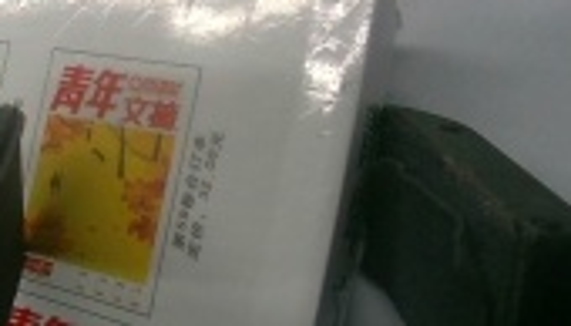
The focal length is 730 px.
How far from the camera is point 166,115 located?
90 mm

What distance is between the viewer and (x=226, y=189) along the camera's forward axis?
0.288ft

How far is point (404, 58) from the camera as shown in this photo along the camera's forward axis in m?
0.119

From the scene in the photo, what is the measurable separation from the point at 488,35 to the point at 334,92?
1.49 inches

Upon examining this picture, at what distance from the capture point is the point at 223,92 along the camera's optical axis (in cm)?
9.0

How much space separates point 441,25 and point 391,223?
0.137 feet

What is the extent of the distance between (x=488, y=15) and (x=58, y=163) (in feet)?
0.221

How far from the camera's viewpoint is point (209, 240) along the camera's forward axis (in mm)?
87

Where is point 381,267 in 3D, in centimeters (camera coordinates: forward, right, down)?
(9.3, 1.1, 1.2)

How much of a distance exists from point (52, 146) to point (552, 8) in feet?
0.241

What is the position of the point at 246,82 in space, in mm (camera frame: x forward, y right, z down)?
(90, -5, -10)

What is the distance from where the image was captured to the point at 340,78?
8.8 centimetres

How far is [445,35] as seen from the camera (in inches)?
4.63

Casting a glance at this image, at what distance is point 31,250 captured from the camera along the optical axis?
0.091 metres

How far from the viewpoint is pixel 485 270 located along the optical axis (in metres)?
0.074

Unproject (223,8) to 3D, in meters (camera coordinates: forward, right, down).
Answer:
(0.091, -0.008, -0.019)

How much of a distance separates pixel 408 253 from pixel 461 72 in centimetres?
4.0

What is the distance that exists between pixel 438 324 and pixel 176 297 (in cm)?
2.9
